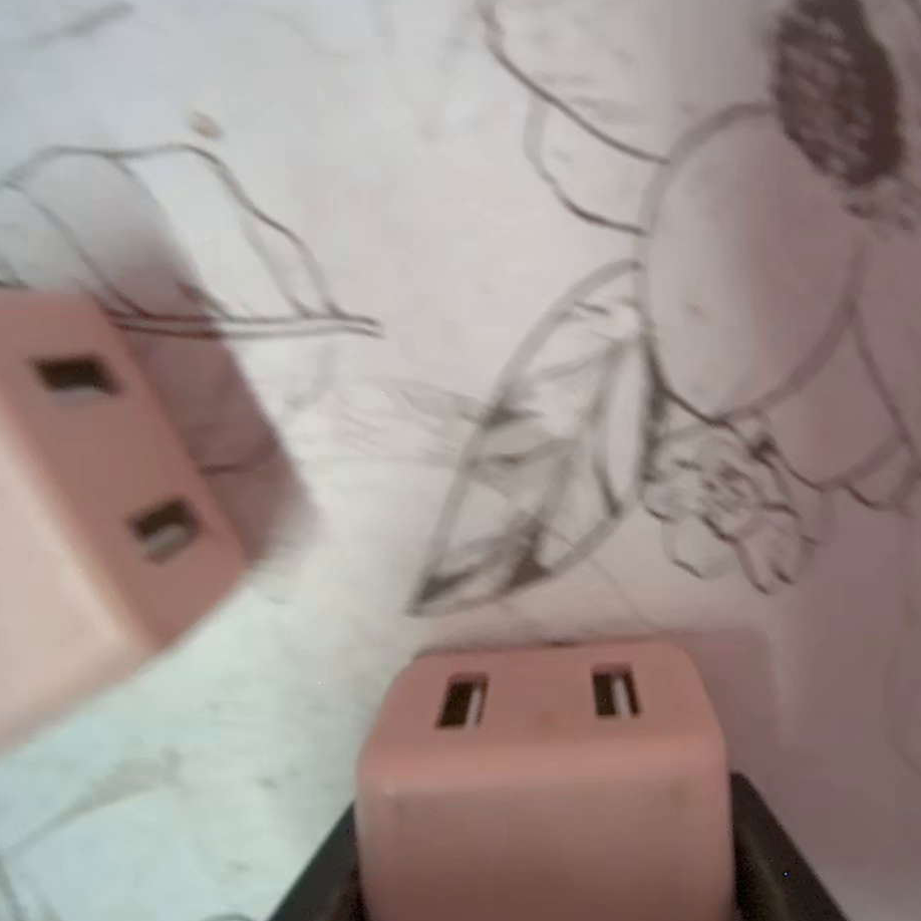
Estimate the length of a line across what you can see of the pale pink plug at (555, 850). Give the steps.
Real size ~ 3.9 cm
Edges: (360, 862), (731, 841)
Size in the image = sqrt((731 - 360)**2 + (862 - 841)**2) = 372 px
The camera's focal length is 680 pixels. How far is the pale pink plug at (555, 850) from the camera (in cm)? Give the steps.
Distance from the camera = focal length * real size / size in the image = 680 * 3.9 / 372 = 7.1 cm
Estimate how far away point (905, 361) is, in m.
0.089
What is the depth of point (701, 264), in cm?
8.6
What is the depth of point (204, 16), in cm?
8.1
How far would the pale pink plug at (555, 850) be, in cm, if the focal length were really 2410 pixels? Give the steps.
Distance from the camera = focal length * real size / size in the image = 2410 * 3.9 / 372 = 25.3 cm
